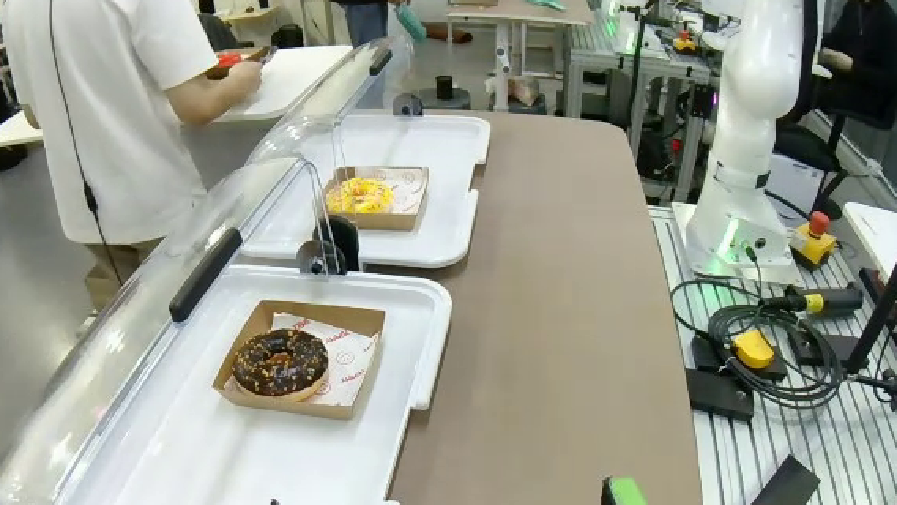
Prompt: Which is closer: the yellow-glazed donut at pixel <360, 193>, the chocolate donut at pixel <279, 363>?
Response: chocolate donut

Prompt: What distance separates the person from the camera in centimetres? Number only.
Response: 80.2

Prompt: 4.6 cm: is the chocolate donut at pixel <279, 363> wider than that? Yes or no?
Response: Yes

